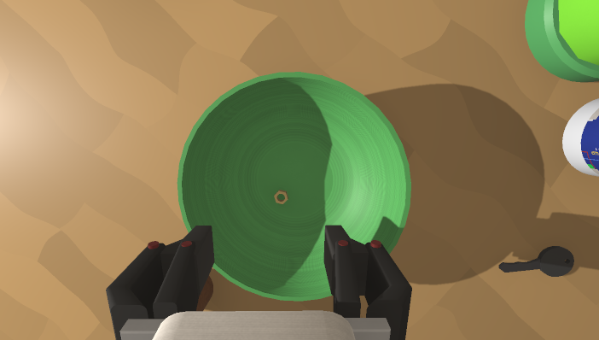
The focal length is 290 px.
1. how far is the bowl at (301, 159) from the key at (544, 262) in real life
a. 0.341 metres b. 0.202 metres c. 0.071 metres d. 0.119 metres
b.
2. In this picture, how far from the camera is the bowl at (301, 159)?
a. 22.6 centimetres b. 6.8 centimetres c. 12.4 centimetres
a.
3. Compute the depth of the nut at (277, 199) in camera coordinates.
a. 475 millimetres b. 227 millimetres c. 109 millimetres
b.
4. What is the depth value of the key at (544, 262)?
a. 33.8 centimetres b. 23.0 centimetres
b.
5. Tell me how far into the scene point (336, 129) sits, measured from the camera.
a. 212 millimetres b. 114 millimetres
a.
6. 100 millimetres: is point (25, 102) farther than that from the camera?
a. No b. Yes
b.
